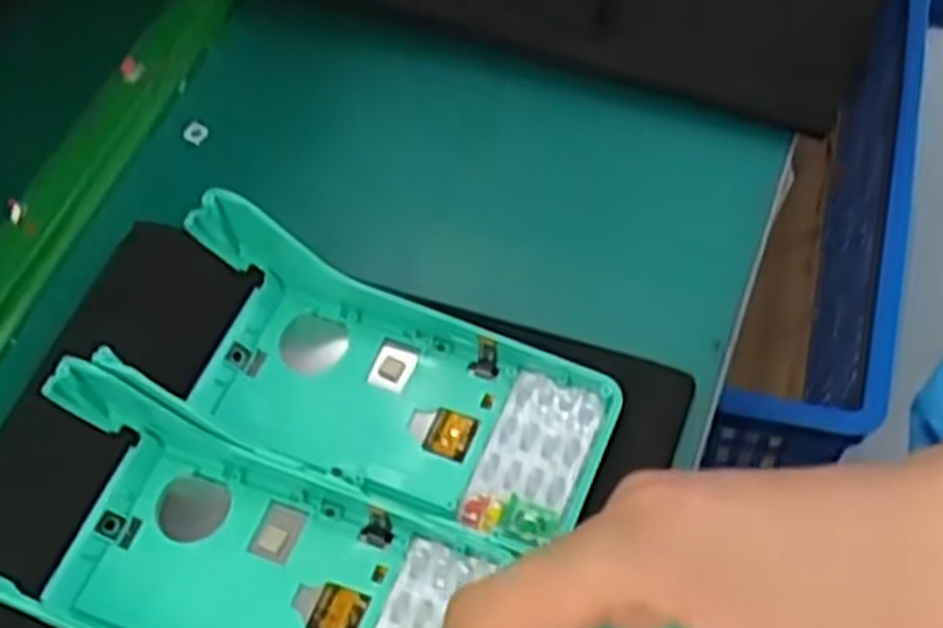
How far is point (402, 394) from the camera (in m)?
0.33
